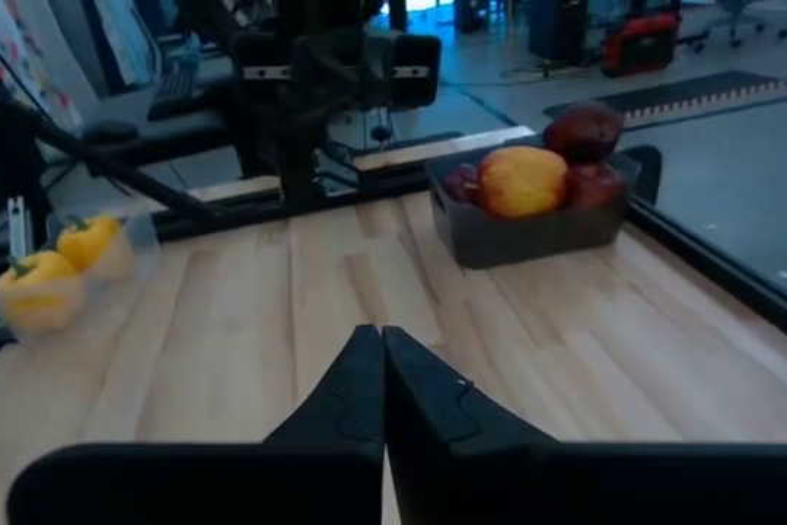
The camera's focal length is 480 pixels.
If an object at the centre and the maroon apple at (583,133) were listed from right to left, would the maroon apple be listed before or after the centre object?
before
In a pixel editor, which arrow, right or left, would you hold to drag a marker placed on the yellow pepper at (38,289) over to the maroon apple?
right
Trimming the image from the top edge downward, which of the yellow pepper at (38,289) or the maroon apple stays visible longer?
the yellow pepper
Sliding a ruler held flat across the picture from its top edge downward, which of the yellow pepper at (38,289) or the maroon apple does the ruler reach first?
the maroon apple
